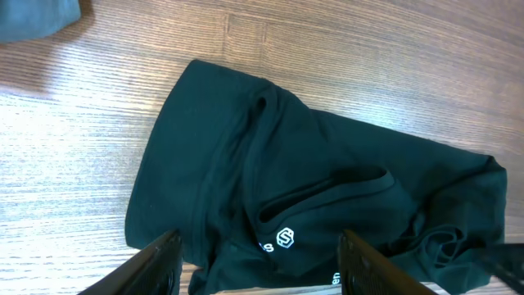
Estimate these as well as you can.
The gripper's remaining advance to be level with the small white round logo @ (285, 238) is 10.7 cm.
To be in line with the small white round logo @ (285, 238), the fingertips should slide 2.1 cm right.
